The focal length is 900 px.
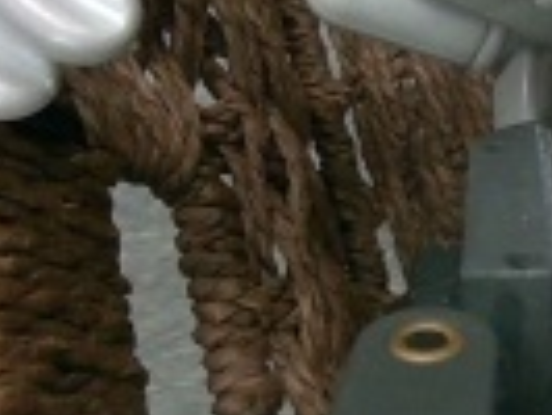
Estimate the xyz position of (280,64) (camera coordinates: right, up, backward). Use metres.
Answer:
(0.002, 0.030, -0.194)

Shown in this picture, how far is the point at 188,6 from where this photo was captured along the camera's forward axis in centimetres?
16.8

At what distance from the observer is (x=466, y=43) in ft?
0.30

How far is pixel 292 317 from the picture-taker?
155mm

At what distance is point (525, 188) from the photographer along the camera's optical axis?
8.4cm

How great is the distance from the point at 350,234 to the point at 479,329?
0.426 feet

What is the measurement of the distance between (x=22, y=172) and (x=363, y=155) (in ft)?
0.33

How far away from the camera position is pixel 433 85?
0.20m

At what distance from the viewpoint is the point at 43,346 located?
112mm

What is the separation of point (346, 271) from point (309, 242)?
28 millimetres

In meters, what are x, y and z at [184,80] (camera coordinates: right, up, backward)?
(-0.014, 0.021, -0.156)

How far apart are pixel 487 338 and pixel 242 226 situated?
3.52 inches

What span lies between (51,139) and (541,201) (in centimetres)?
6.7

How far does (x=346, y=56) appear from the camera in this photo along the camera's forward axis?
0.21m

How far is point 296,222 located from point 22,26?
0.07 meters

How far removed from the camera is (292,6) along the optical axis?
21.5 centimetres

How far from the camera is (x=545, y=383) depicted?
75mm

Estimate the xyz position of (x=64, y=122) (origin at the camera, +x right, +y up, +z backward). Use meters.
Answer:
(-0.026, 0.011, -0.126)
